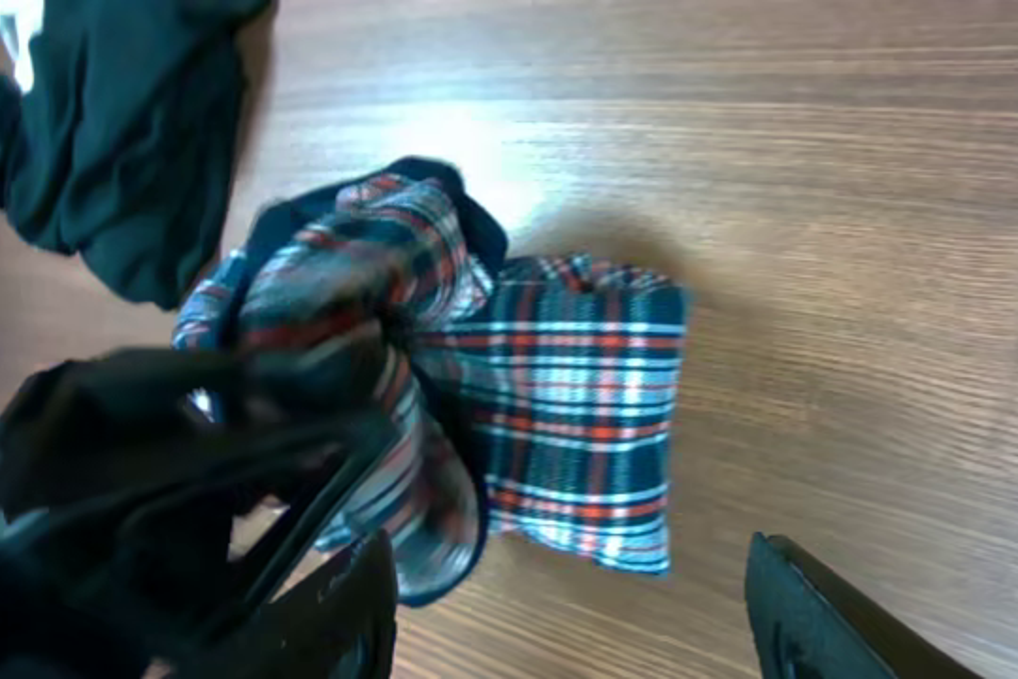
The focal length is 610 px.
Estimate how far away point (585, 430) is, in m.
0.242
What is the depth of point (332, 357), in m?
0.179
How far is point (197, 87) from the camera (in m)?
0.410
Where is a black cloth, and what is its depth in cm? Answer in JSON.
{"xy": [112, 144], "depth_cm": 40.4}
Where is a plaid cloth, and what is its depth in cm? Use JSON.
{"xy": [513, 359], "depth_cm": 24.9}
